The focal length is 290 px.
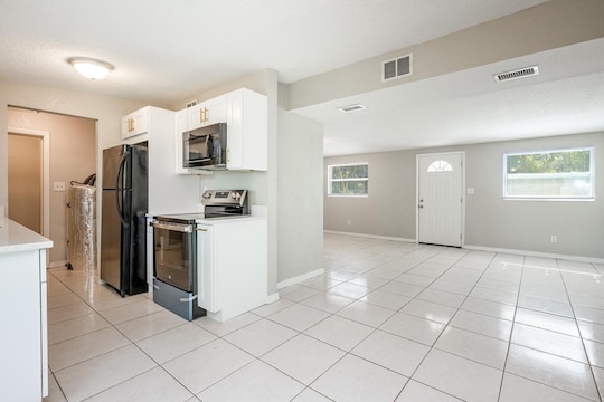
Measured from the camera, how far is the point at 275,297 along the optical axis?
3.17 meters

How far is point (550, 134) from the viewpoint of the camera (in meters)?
4.87

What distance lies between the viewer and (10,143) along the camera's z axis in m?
4.59

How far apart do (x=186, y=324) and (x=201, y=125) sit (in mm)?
2039

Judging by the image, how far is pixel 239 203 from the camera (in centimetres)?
312

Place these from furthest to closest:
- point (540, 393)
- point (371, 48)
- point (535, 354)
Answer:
point (371, 48) → point (535, 354) → point (540, 393)

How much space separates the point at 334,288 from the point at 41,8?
3586 mm

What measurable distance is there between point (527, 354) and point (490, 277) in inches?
85.1

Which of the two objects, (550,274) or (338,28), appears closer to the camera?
(338,28)

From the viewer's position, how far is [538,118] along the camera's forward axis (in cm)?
400

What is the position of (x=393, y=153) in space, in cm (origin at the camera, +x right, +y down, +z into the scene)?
(235, -122, 718)

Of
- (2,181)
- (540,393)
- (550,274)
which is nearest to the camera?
(540,393)

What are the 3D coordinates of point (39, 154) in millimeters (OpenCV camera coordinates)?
(-4041, -728, 4722)

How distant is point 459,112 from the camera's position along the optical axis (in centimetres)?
386

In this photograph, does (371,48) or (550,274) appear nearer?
(371,48)

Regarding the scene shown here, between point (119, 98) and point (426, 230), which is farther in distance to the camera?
point (426, 230)

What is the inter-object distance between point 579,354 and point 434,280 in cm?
182

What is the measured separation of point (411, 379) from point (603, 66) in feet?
8.83

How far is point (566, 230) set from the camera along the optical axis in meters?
4.90

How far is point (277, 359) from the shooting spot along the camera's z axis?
81.0 inches

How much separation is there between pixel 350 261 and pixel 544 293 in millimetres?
2644

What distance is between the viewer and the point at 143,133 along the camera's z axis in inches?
140

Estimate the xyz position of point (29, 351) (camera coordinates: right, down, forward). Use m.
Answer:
(-1.30, 0.72, 1.50)
